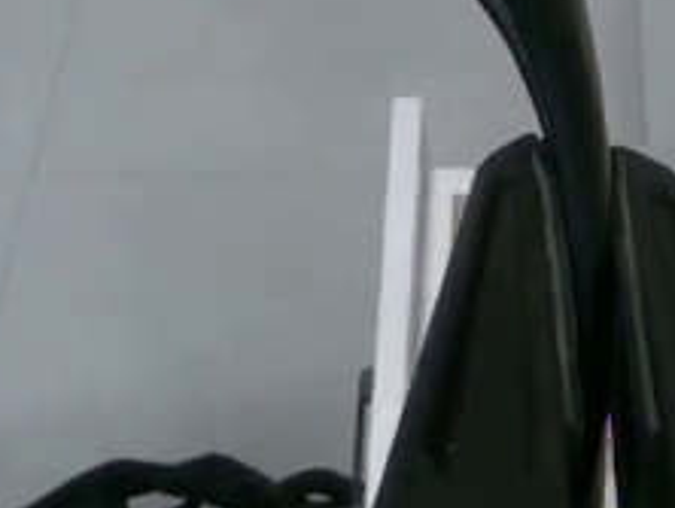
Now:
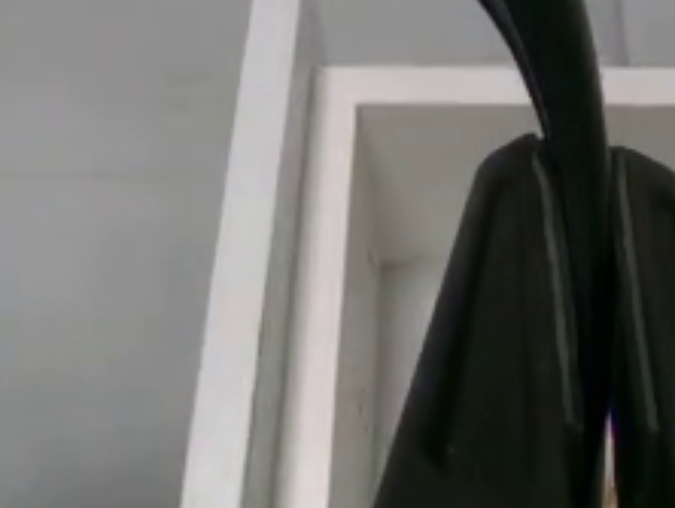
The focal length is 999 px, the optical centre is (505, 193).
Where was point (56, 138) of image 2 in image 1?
[185, 141]
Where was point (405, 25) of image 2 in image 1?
[464, 43]
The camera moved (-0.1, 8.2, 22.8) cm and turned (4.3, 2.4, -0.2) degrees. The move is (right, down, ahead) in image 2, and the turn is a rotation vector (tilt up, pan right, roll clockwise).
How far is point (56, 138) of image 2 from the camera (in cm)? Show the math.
Same point in image 1: (185, 141)
Lens distortion: small
Without the rotation = (185, 141) rotated by (-4.3, -2.4, 0.2) degrees = (139, 215)
Disparity in x = 139 - 56 = 83 px
Pixels from centre = 139 - 505 = -366 px
Depth = (focal length · move right - pixels from centre · move ahead) / disparity = (999 · (-0.1) - (-366) · 22.8) / 83 = (-99.9 - (-8344.8)) / 83 = 8244.9 / 83 = 99.3 cm
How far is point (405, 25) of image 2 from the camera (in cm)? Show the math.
Same point in image 1: (464, 43)
Lens distortion: small
Without the rotation = (464, 43) rotated by (-4.3, -2.4, 0.2) degrees = (423, 118)
Disparity in y = 118 - 25 = 93 px
Pixels from centre = 118 - 193 = -75 px
Depth = (focal length · move down - pixels from centre · move ahead) / disparity = (999 · 8.2 - (-75) · 22.8) / 93 = (8191.8 - (-1710)) / 93 = 9901.8 / 93 = 106.5 cm
